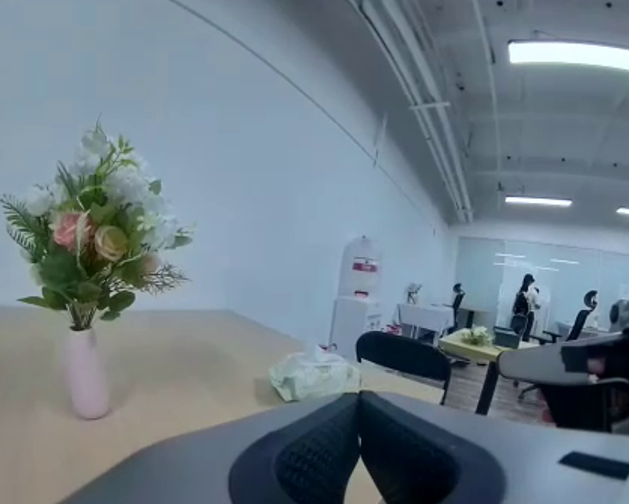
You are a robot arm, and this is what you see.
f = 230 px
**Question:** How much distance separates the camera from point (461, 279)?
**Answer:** 13.3 feet.

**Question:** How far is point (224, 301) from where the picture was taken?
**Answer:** 3.5 feet.

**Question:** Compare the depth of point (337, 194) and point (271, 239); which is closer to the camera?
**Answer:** Point (271, 239).

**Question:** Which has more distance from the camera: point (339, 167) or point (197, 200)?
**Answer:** Point (339, 167).

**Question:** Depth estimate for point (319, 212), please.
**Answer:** 5.1 feet.

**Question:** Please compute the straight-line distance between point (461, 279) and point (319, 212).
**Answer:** 13.1 feet.

